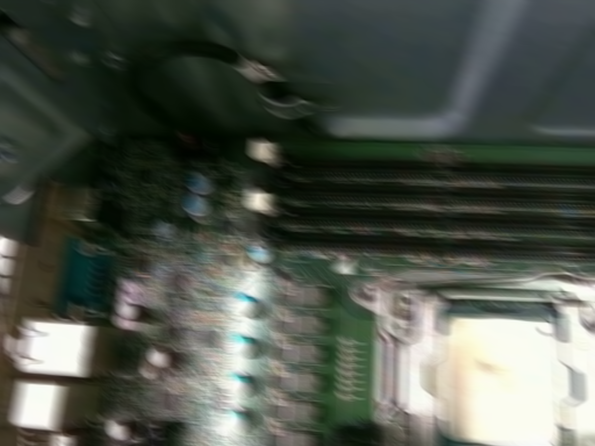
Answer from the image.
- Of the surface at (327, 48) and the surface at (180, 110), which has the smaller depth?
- The surface at (327, 48)
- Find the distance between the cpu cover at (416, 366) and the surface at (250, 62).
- 0.116 m
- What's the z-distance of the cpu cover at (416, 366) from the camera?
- 0.156 m
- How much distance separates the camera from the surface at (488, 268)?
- 0.167 m
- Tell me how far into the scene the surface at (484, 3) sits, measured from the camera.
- 0.120 m
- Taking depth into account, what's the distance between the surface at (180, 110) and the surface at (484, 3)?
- 0.110 m
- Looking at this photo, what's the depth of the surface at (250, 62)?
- 0.152 m
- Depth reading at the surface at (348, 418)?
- 0.159 m
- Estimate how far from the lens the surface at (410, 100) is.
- 0.168 m
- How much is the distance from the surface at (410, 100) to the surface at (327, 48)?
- 0.040 m
